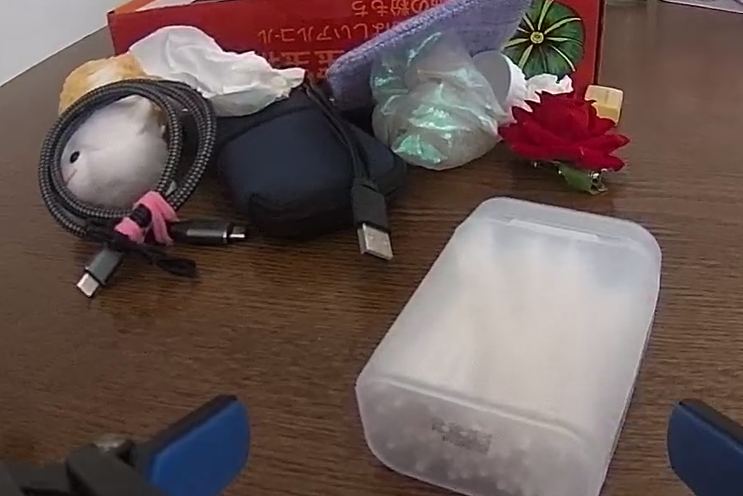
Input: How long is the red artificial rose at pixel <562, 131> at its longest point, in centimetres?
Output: Approximately 5.3cm.
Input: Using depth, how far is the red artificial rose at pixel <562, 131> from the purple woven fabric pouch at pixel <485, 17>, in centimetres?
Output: About 6.2cm.
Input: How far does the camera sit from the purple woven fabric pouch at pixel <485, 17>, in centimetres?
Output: Depth: 27.0cm.
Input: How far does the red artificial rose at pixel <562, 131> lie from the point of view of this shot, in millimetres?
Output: Close to 287mm.
